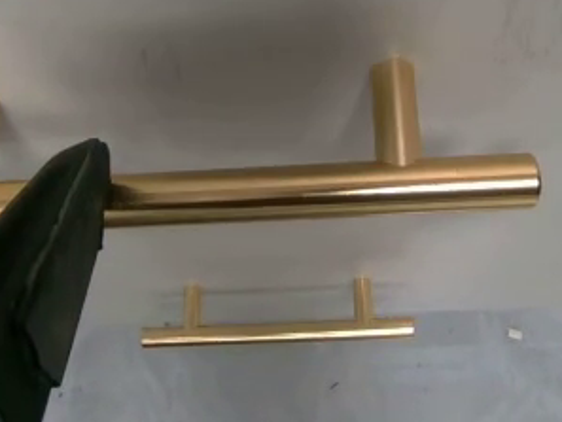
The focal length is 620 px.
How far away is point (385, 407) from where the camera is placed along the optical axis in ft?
1.596

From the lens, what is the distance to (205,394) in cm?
50.6

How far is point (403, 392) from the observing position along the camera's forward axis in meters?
0.488

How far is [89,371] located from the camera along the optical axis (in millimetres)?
521

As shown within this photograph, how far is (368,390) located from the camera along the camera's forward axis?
49.2 centimetres

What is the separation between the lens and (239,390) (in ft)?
1.652

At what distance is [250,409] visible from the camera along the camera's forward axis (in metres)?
0.498

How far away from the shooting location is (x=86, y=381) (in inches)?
20.43
